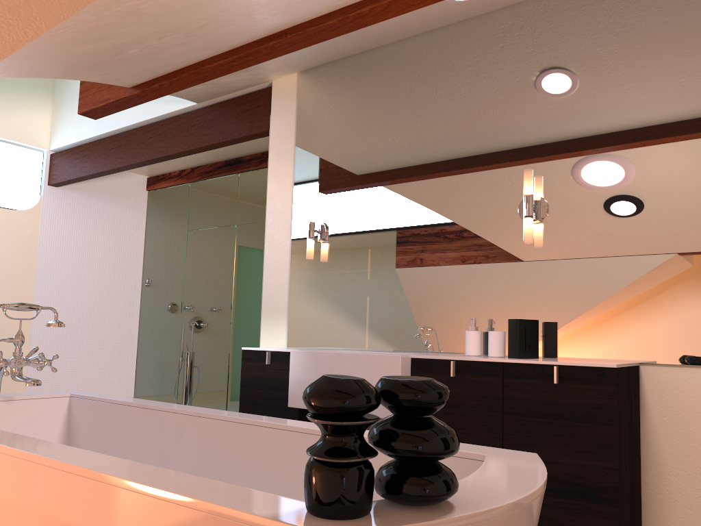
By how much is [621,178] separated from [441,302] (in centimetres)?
96

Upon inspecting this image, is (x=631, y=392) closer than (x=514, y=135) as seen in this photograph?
Yes

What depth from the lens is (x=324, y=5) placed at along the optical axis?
2055 millimetres

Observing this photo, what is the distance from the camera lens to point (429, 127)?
3096mm

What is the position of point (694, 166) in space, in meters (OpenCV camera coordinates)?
(1.33, -0.47, 2.35)

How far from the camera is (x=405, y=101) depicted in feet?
10.5

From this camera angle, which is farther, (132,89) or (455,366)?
(132,89)

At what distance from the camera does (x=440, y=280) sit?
295cm

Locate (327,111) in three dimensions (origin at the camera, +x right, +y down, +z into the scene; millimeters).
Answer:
(-133, -1018, 3524)

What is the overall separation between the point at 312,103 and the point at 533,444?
2336 millimetres

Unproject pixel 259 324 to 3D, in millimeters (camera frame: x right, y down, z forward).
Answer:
(-766, 312, 5122)

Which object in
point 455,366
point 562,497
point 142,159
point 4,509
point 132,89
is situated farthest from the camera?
point 142,159

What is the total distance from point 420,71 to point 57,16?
2.47 m

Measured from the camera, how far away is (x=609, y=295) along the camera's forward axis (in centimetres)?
248

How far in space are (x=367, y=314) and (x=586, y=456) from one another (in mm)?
1355

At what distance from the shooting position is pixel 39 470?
1.28 m

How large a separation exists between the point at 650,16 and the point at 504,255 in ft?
3.78

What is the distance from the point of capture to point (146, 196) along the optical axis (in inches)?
247

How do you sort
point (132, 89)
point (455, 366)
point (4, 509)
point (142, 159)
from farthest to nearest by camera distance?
point (142, 159), point (132, 89), point (455, 366), point (4, 509)

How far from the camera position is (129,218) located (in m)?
6.09

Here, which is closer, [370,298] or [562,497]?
[562,497]

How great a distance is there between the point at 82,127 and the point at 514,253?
13.4ft

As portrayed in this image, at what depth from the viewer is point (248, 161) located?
540 cm
